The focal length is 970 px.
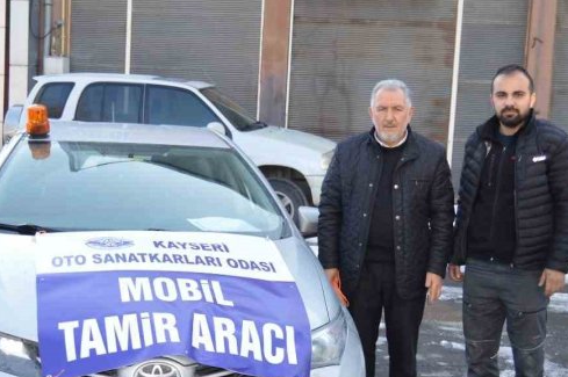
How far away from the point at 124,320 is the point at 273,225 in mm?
1433

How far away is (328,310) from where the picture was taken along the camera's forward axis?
391 centimetres

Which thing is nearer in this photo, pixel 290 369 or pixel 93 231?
pixel 290 369

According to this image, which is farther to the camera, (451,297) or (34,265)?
(451,297)

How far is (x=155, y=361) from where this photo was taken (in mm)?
3334

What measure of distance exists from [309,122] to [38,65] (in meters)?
4.20

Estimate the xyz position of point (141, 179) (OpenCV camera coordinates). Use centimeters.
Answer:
(-71, -5, 477)

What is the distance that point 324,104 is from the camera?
14.4 m

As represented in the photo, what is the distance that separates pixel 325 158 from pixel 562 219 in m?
6.37

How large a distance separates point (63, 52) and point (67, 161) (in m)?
10.2

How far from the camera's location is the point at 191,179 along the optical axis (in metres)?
4.89

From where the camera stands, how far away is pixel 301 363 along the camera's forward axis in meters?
3.49

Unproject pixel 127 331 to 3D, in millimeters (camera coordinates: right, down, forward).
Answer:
(-553, 504, 3373)

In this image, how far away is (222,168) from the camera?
16.7 feet

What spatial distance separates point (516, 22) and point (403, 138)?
10293mm

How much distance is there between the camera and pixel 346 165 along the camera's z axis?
15.4 ft

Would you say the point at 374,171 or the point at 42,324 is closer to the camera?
the point at 42,324

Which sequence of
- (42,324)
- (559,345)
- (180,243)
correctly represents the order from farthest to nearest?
(559,345)
(180,243)
(42,324)

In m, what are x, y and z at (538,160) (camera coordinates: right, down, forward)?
(1.11, -0.12, 4.34)

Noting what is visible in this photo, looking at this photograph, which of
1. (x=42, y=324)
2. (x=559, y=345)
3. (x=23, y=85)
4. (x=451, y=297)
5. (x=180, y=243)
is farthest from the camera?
(x=23, y=85)

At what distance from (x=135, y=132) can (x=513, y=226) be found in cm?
212

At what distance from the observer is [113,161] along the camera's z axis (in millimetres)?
4915

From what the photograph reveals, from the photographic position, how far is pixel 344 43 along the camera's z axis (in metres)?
14.4
